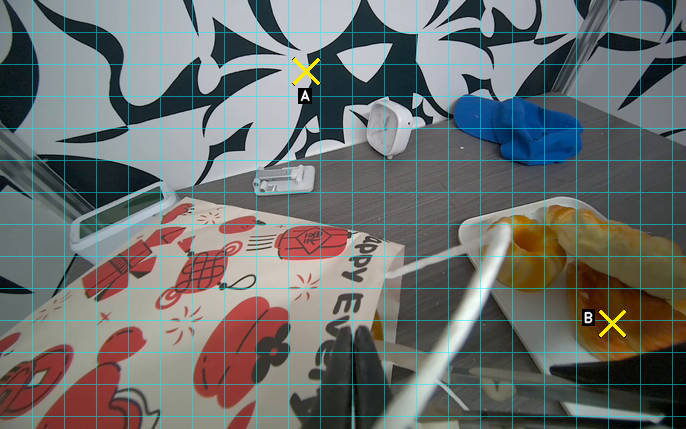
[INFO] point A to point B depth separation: 8.3 in
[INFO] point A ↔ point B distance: 21.4 in
